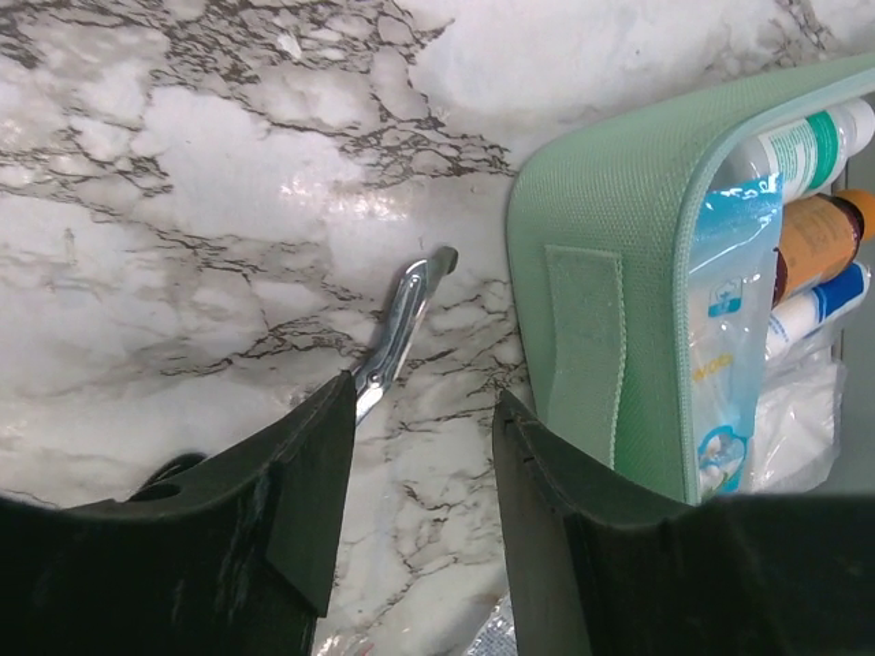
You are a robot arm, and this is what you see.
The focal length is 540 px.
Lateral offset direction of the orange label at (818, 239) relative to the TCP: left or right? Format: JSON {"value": "right"}
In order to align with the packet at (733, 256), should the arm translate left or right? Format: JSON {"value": "right"}
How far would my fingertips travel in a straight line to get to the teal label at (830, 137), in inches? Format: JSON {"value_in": 7.9}
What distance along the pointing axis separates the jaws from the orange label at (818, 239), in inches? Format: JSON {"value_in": 3.8}
